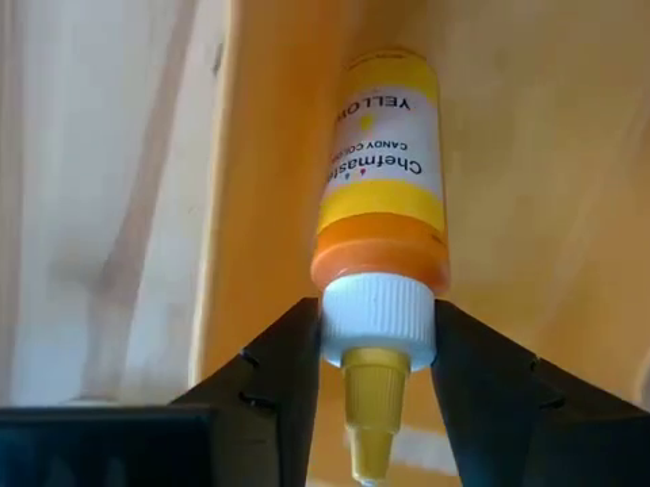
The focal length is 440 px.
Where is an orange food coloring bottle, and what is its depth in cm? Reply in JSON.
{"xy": [381, 257], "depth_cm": 9.5}
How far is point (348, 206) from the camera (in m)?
0.104
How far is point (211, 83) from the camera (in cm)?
16.6
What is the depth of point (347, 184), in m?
0.109
